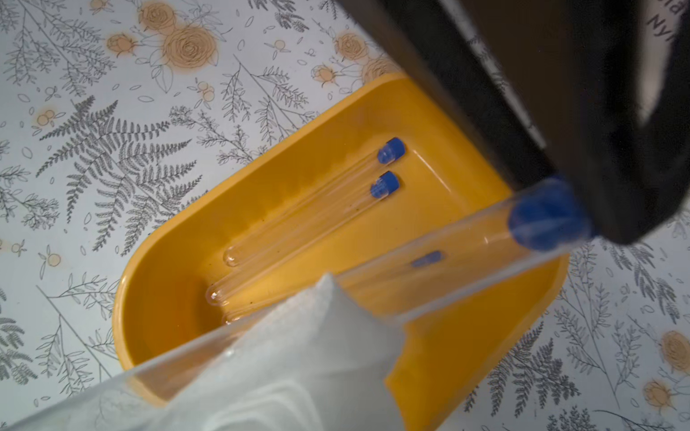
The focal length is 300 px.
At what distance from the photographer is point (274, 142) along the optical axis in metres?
0.250

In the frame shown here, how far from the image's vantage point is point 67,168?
0.727 feet

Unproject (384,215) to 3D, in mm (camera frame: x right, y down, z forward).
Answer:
(31, 0, 242)

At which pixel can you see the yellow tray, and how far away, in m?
[127, 324], 0.145 m

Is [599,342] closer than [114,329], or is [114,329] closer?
[114,329]

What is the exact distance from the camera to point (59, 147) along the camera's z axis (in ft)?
0.737

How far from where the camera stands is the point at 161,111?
24.3cm

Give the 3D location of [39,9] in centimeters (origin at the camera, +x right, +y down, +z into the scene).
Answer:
(-26.1, -16.3, 25.0)

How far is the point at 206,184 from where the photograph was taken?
0.233 metres

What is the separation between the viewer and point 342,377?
0.244ft

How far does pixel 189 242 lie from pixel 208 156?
87 millimetres

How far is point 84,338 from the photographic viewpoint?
0.641ft

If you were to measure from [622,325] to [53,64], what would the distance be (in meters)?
0.502

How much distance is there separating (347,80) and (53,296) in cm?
27.3

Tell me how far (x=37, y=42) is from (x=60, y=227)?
153 mm

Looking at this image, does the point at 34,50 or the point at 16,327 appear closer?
the point at 16,327

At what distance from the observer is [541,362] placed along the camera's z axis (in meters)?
0.232

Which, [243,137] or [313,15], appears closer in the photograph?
[243,137]
